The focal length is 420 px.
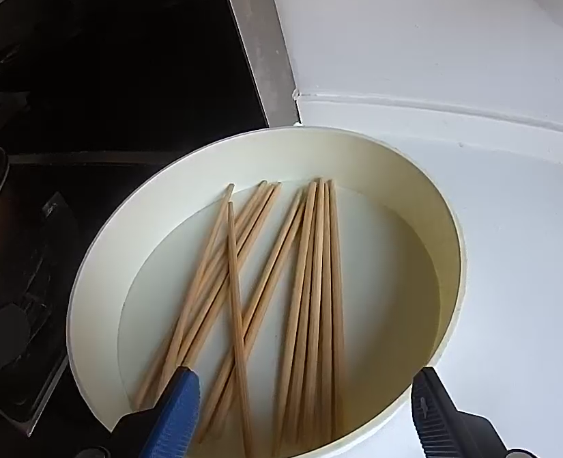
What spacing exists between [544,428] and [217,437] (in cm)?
22.6

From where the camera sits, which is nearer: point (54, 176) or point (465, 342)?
point (465, 342)

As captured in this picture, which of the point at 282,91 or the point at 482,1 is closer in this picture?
the point at 482,1

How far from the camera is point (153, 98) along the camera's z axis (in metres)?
0.465

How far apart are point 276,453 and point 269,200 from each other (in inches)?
8.83

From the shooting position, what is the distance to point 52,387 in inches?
13.23

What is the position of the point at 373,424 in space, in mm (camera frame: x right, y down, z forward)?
(44, 94, 184)

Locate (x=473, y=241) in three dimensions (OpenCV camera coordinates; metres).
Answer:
(0.167, 0.008, 0.341)

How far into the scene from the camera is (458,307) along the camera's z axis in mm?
215

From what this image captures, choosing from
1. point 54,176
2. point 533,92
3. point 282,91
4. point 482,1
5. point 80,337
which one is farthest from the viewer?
point 54,176

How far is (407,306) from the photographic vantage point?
286mm

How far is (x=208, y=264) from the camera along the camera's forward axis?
1.164 feet

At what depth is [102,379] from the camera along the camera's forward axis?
271mm

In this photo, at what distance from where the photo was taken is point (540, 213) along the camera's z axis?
1.128ft

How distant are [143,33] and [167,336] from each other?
307 millimetres

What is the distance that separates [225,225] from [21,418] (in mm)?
277

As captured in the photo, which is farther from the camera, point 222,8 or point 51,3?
point 51,3

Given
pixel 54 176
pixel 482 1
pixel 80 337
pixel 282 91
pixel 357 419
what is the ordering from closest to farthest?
pixel 357 419 → pixel 80 337 → pixel 482 1 → pixel 282 91 → pixel 54 176

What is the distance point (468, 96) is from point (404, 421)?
32.7 centimetres

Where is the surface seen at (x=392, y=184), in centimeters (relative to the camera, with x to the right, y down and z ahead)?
(9.0, -3.7, 33.5)

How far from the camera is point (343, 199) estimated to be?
369 millimetres

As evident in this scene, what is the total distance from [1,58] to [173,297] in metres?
0.542

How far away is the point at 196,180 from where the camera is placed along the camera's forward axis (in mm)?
390
